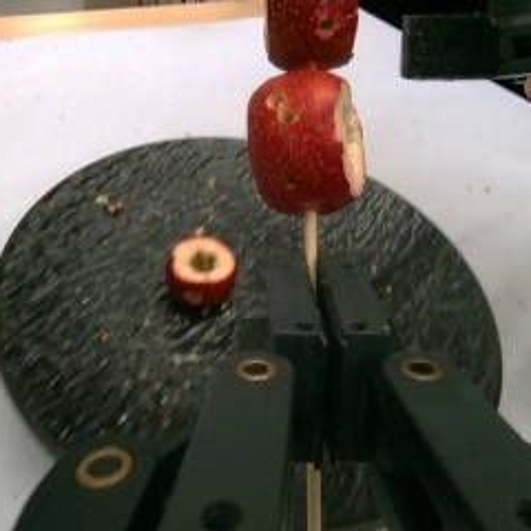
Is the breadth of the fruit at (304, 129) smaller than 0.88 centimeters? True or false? false
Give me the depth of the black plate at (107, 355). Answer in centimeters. 17
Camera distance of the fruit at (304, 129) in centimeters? 9
